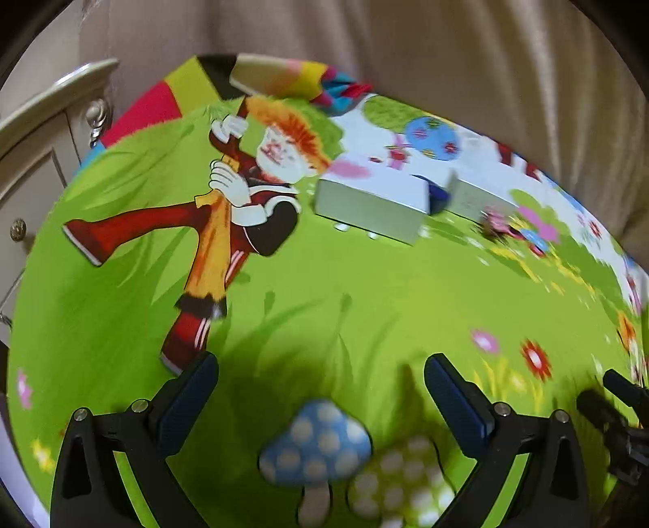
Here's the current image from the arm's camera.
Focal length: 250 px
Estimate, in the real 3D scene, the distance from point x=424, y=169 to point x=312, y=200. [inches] 8.1 inches.
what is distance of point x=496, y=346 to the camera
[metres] 0.139 metres.
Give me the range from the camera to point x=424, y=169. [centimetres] 31.1 centimetres.
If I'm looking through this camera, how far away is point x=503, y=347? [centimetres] 13.9 centimetres.
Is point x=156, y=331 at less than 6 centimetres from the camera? No.
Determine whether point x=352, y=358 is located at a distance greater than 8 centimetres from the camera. Yes.
